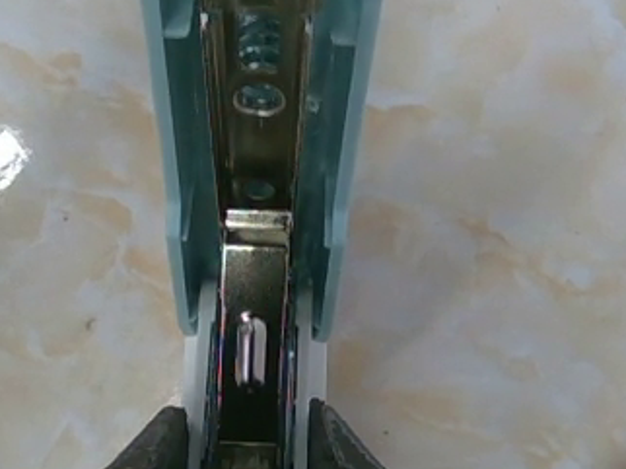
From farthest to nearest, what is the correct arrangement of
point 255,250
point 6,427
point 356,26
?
point 6,427 → point 255,250 → point 356,26

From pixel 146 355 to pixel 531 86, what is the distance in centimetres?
10.6

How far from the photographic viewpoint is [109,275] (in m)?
0.169

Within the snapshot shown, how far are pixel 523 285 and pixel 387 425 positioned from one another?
0.043m

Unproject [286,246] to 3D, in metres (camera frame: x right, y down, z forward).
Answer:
(-0.004, 0.002, 0.126)

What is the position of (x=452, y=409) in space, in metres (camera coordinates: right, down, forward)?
(0.031, 0.039, 0.167)

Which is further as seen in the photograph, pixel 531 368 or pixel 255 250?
pixel 531 368

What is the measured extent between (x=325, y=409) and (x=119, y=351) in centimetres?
5.4

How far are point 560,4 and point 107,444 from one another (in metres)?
0.143

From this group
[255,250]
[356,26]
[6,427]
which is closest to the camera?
[356,26]

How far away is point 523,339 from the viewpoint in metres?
0.170

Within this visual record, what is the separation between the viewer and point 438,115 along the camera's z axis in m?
0.177

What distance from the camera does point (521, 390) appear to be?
0.168 m

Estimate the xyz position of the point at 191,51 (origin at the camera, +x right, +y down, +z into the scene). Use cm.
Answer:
(-1.6, -2.3, 10.0)

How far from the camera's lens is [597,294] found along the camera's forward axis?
0.172m

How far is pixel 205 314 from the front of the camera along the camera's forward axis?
0.428ft

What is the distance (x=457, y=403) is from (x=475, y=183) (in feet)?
0.161

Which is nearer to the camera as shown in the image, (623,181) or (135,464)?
(135,464)

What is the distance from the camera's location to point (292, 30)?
99 millimetres

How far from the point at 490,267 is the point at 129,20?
0.327ft

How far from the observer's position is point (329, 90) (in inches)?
4.15

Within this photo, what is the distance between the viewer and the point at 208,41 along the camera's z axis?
0.329 feet

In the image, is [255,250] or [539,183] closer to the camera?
[255,250]
